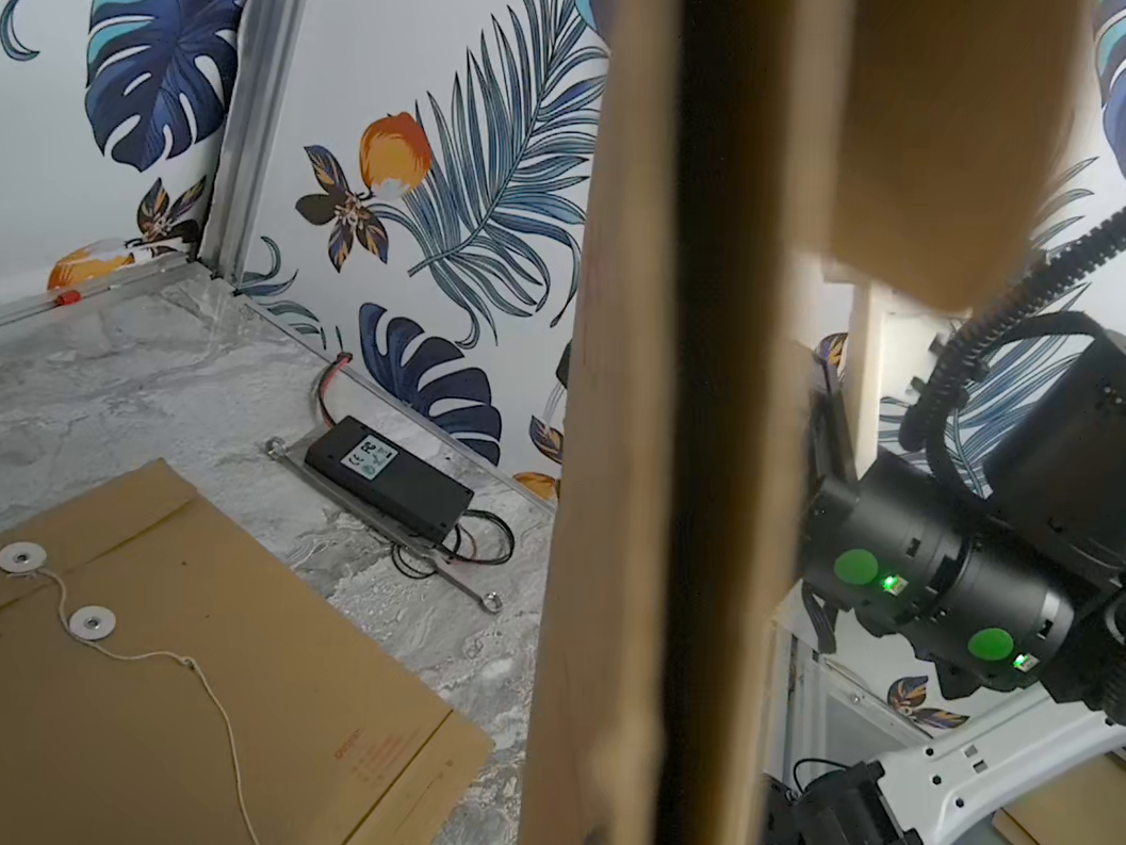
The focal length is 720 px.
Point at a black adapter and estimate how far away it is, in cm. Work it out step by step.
Location: (355, 455)
Edges: (320, 436), (457, 520)
Span in the image = sqrt((457 - 320)^2 + (520 - 436)^2) = 161 px
Physical span: about 14.1 cm
Distance from the camera = focal length * physical span / span in the image = 720 * 14.1 / 161 = 63.1 cm
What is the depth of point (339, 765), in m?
0.482
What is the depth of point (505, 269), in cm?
74.6
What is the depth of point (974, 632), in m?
0.268
